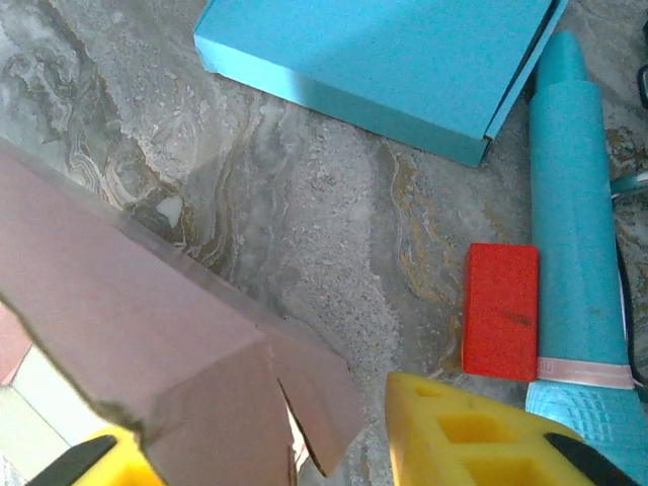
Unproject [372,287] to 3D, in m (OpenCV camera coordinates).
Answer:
(0.026, 0.024, 0.222)

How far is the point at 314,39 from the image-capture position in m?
0.23

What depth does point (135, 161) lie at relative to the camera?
280 millimetres

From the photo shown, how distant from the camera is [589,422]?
0.490 ft

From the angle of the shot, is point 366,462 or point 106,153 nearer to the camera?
point 366,462

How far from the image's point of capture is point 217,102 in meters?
0.27

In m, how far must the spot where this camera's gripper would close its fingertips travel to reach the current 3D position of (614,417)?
0.12

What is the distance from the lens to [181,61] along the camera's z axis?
11.41 inches

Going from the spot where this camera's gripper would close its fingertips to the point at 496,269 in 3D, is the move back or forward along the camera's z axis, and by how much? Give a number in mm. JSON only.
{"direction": "forward", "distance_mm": 87}

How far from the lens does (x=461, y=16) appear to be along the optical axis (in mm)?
211

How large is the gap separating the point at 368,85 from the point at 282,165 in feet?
0.24

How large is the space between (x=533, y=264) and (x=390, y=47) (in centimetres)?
13.7

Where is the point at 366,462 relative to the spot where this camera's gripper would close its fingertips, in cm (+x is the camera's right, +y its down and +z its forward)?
(2.0, 7.8, 11.0)

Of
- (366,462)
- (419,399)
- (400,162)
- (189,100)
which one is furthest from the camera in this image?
(189,100)

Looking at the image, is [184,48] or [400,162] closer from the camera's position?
[400,162]

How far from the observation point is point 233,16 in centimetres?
24.6

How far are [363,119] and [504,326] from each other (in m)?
0.14

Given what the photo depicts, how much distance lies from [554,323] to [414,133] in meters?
0.12

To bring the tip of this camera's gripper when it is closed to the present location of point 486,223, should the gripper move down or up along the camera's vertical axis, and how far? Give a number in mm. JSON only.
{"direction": "up", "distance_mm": 46}

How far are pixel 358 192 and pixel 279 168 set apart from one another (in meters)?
0.05

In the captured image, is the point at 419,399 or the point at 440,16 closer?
the point at 419,399

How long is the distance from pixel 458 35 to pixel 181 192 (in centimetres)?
19.2

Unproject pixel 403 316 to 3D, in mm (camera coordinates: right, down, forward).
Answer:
(42, 40, 214)

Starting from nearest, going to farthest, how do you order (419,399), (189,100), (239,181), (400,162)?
(419,399) → (400,162) → (239,181) → (189,100)

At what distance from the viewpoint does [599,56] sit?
218 millimetres

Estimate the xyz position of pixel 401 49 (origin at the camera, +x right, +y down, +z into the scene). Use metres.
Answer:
(0.042, -0.107, 0.215)

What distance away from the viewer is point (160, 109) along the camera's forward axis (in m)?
0.28
